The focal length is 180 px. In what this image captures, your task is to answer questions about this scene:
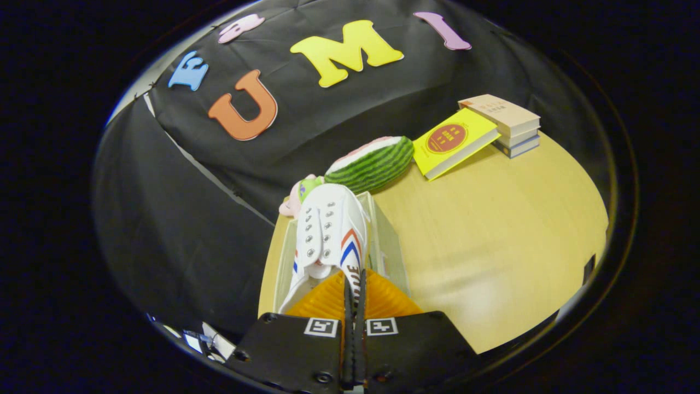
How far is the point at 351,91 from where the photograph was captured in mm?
527

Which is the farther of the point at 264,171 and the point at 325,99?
the point at 264,171

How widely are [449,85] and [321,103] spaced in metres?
0.54

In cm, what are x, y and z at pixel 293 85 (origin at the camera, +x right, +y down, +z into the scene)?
(-22.7, -48.0, 48.4)

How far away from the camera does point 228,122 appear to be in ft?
1.75

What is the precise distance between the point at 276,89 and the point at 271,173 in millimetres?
433

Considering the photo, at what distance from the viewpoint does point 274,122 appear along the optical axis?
578 mm

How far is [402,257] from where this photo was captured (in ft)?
1.16

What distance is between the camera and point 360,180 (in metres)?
0.46

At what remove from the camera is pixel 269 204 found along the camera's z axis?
0.88 metres

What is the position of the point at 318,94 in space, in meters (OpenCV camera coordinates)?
(-0.135, -0.440, 0.523)

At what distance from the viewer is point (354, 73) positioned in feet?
1.55

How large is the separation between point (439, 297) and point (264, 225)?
0.97 meters

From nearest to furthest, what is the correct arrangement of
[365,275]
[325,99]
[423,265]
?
[365,275]
[423,265]
[325,99]

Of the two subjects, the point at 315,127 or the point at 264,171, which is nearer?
the point at 315,127

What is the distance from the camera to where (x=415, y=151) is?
20.57 inches

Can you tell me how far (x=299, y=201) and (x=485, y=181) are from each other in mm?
533

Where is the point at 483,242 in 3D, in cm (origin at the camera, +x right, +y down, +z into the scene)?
(27.1, 10.4, 28.9)

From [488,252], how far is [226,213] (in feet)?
3.43

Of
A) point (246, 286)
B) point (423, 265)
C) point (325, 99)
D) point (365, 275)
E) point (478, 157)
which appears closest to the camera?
point (365, 275)

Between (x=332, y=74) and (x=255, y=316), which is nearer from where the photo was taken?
(x=332, y=74)

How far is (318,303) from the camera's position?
0.09 meters
